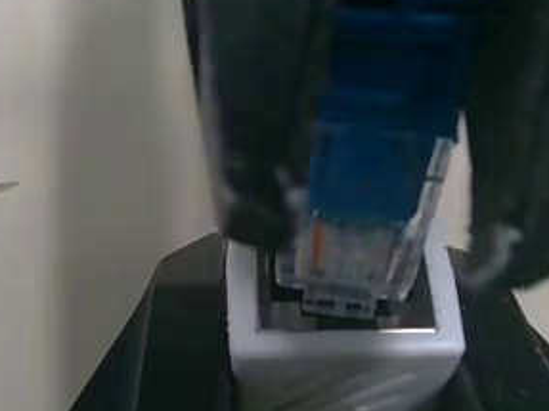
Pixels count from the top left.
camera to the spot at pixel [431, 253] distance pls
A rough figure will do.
Approximately 7 centimetres.
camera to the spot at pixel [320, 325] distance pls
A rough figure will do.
Approximately 7 centimetres.
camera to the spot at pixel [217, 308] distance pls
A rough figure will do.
Approximately 7 centimetres.
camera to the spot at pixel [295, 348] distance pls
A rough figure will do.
Approximately 7 centimetres.
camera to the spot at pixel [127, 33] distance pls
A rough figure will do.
Approximately 15 centimetres.
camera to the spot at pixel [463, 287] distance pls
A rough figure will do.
Approximately 8 centimetres.
